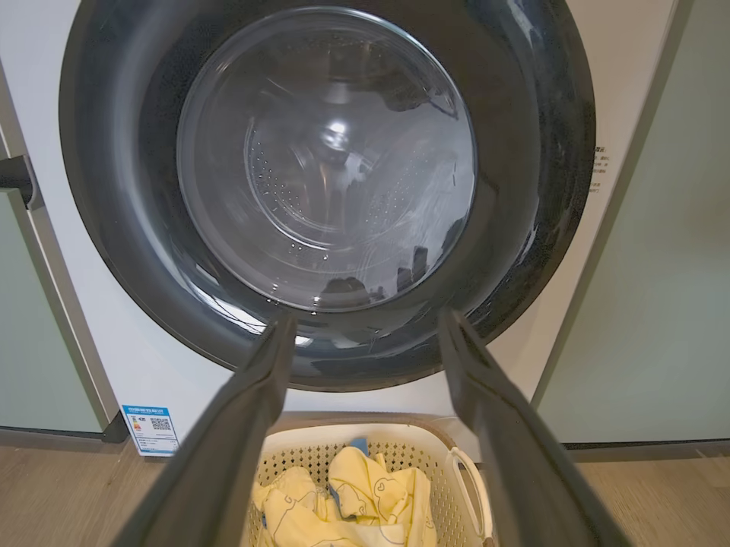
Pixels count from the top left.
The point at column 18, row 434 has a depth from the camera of 66.3 centimetres.
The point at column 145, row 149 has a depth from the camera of 34.0 centimetres.
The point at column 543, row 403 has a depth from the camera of 54.0 centimetres.
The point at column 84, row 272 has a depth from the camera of 42.1 centimetres.
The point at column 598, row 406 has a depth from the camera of 54.6 centimetres.
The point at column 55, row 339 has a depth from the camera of 47.4 centimetres.
